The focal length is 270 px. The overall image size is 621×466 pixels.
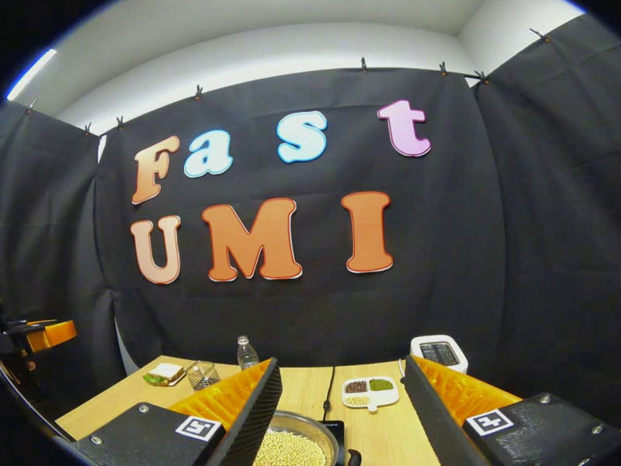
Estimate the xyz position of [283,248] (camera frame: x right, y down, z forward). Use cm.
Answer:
(-8.9, 5.9, 85.6)

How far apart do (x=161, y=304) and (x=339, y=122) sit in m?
1.03

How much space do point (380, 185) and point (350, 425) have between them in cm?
81.0

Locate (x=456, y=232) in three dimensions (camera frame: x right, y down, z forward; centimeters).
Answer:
(49.5, -0.8, 78.2)

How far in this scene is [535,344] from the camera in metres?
0.67

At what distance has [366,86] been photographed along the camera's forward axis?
2.865ft

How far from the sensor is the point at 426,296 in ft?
2.56

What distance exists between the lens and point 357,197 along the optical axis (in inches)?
32.80

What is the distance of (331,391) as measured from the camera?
61.6 centimetres

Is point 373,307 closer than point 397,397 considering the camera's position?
No

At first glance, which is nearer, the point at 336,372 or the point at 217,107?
the point at 336,372

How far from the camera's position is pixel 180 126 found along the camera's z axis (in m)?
0.88

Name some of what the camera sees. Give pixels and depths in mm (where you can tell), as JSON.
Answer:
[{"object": "small dark handle", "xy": [353, 461]}, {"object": "black cable", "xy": [327, 401]}, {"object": "sandwich", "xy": [165, 374], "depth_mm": 665}, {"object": "metal pot", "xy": [303, 459]}]

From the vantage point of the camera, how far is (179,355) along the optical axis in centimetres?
86.1

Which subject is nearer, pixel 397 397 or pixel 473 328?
pixel 397 397

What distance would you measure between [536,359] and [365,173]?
45.31 inches

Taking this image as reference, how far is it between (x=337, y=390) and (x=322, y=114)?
3.470 ft

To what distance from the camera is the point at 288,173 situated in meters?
0.88
